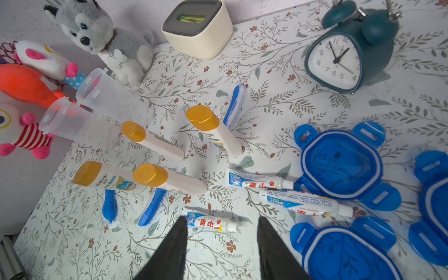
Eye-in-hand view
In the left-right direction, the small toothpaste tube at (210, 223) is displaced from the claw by 1.8 centimetres left.
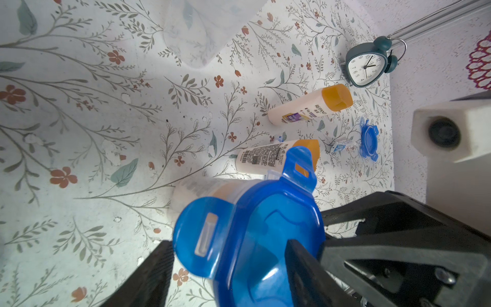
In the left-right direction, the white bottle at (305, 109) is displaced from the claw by 10.0 centimetres right.
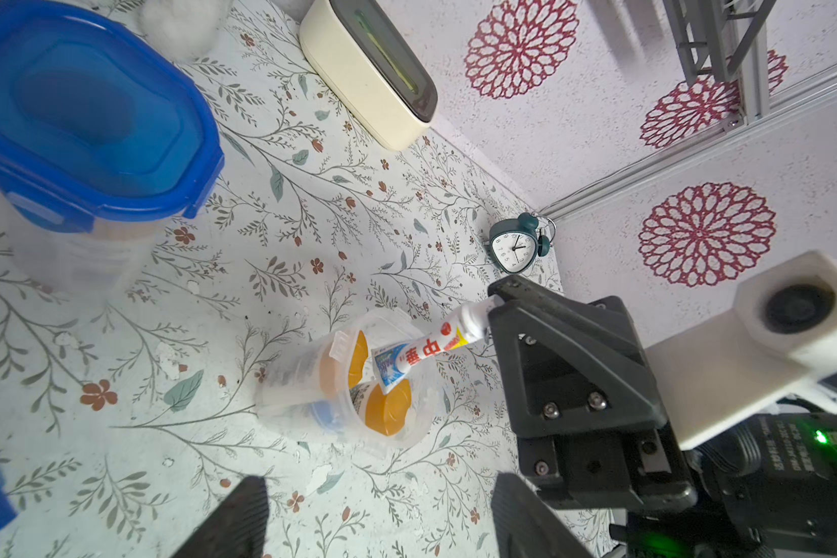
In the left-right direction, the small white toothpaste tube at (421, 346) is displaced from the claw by 1.7 centimetres right.
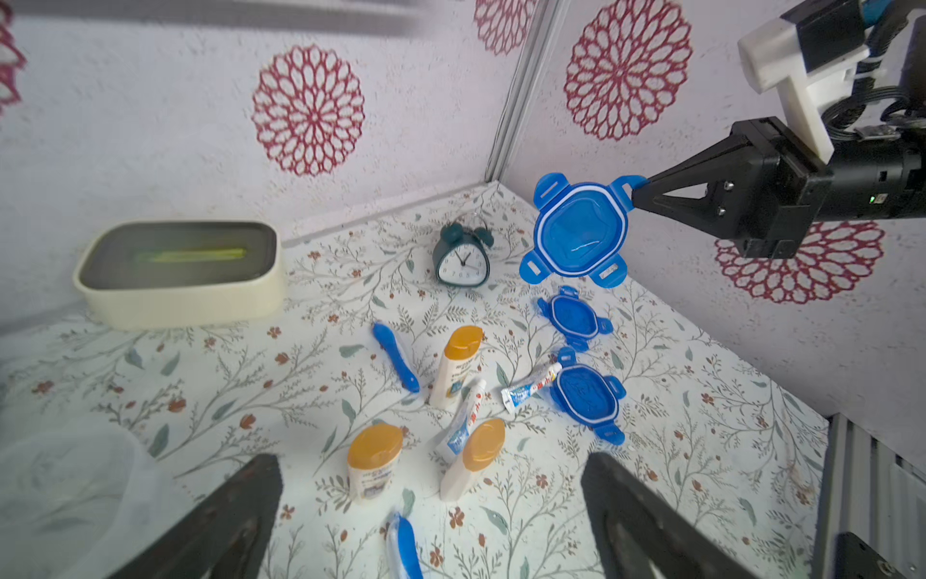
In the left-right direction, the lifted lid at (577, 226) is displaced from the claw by 12.6 centimetres right.
